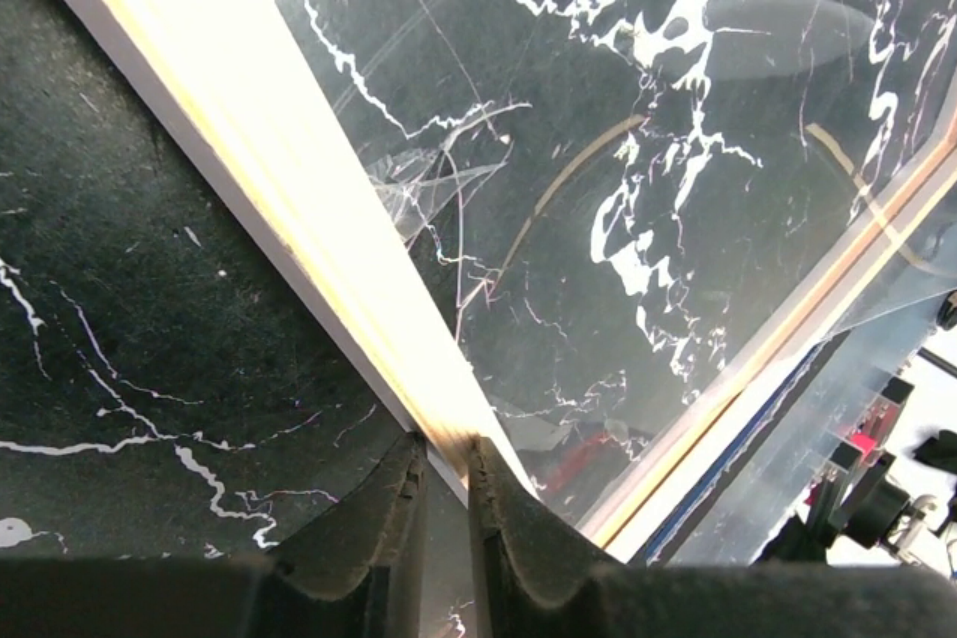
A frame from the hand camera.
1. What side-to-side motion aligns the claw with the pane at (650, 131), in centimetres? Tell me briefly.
The TCP must translate sideways to align with the pane at (650, 131), by 5.2 centimetres right.
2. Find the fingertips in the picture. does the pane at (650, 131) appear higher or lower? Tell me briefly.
In the picture, the pane at (650, 131) appears higher than the fingertips.
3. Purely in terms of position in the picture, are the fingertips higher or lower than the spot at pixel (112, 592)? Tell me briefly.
In the picture, the fingertips appear higher than the spot at pixel (112, 592).
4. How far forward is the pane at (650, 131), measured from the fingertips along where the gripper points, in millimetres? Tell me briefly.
Along the tool axis, the pane at (650, 131) sits beyond the tool tip by 70 millimetres.
